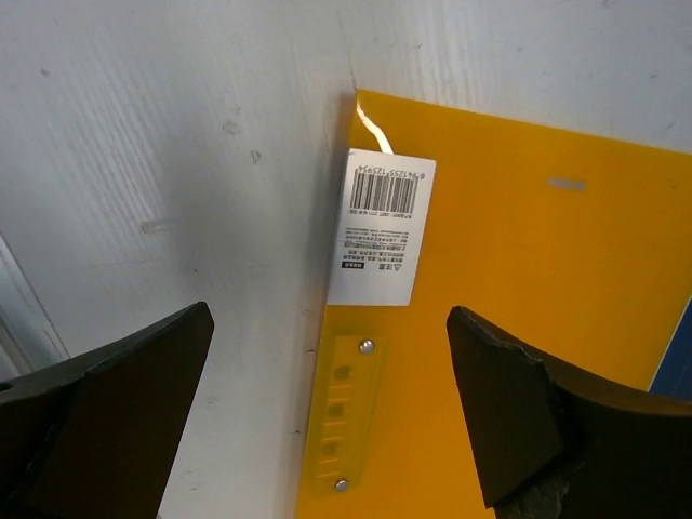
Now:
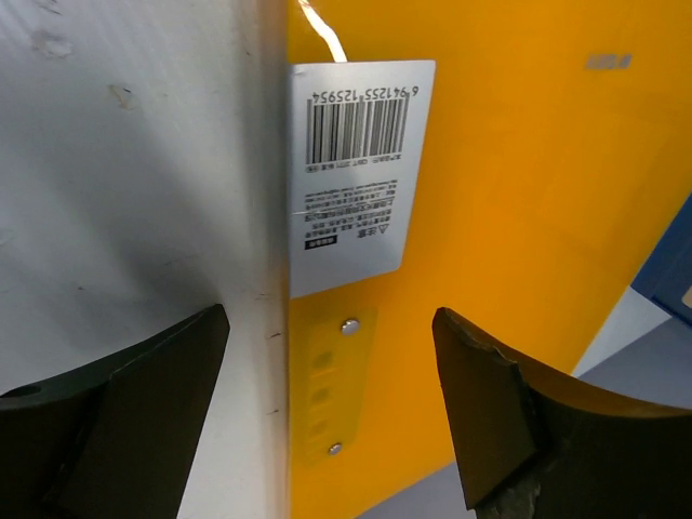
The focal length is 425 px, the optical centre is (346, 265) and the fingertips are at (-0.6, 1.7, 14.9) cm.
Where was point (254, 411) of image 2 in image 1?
[280, 426]
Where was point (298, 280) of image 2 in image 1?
[333, 291]
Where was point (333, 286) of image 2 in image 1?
[357, 304]
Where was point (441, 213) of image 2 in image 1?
[443, 271]
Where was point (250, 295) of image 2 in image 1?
[297, 309]
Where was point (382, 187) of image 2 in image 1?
[398, 235]
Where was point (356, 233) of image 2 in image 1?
[377, 265]
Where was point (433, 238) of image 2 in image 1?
[436, 290]
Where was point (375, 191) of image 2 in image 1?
[393, 237]
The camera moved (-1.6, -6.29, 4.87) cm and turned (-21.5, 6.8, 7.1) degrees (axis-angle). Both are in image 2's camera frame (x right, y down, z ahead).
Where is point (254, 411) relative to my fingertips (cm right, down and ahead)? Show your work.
Same point in image 1: (280, 426)
Lens distortion: small
Without the rotation = (280, 426) rotated by (21.5, -6.8, -7.1) degrees = (243, 271)
Disparity in y = 271 - 411 = -140 px
Pixels from centre = 271 - 265 = 6 px
Depth = (focal length × move down - pixels from centre × move ahead) / disparity = (425 × (-6.29) - 6 × 4.87) / (-140) = (-2673.25 - 29.22) / (-140) = -2702.47 / (-140) = 19.3 cm
Right of the camera = (x - centre x) × depth / focal length = (254 - 346) × 19.3 / 425 = -4.2 cm
Down from the camera = (y - centre y) × depth / focal length = (411 - 265) × 19.3 / 425 = 6.6 cm
Offset = (right, down, depth) - fingertips = (-4.2, 6.6, 19.3) - (-0.6, 1.7, 14.9) = (-3.6, 4.9, 4.4) cm
Between the fingers? no
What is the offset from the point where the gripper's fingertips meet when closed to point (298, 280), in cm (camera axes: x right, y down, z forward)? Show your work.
Same point in image 1: (333, 291)
Lens distortion: small
Without the rotation = (333, 291) rotated by (21.5, -6.8, -7.1) degrees = (273, 131)
Disparity in y = 131 - 280 = -149 px
Pixels from centre = 131 - 265 = -134 px
Depth = (focal length × move down - pixels from centre × move ahead) / disparity = (425 × (-6.29) - (-134) × 4.87) / (-149) = (-2673.25 - (-652.58)) / (-149) = -2020.67 / (-149) = 13.6 cm
Right of the camera = (x - centre x) × depth / focal length = (298 - 346) × 13.6 / 425 = -1.5 cm
Down from the camera = (y - centre y) × depth / focal length = (280 - 265) × 13.6 / 425 = 0.5 cm
Offset = (right, down, depth) - fingertips = (-1.5, 0.5, 13.6) - (-0.6, 1.7, 14.9) = (-0.9, -1.2, -1.3) cm
Between the fingers? maybe
